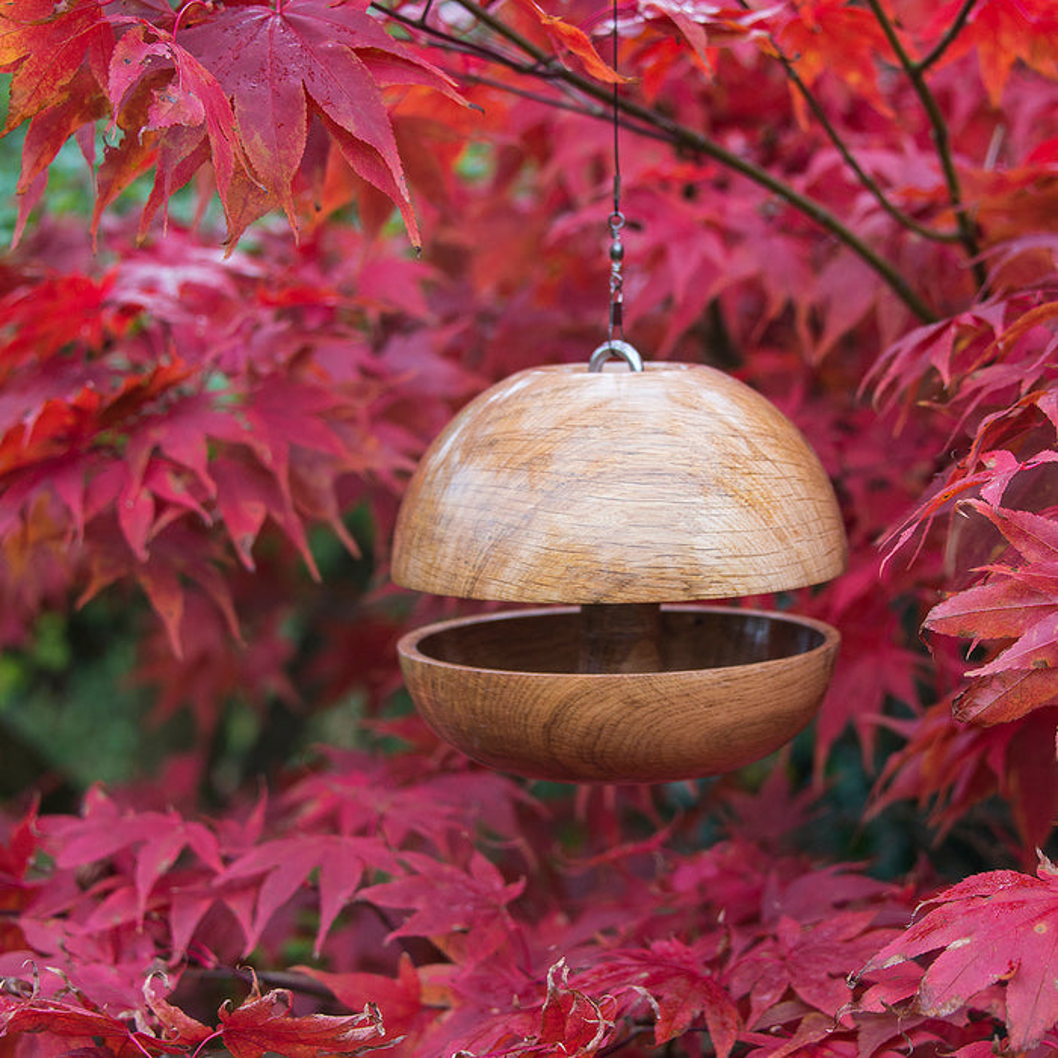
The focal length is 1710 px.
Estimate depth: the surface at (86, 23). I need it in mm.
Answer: about 556 millimeters
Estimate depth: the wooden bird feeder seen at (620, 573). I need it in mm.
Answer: about 559 millimeters
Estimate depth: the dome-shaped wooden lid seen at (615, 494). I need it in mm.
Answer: about 569 millimeters
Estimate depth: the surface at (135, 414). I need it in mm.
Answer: about 776 millimeters
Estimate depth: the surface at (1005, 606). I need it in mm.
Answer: about 533 millimeters
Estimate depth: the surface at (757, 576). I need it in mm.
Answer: about 569 millimeters
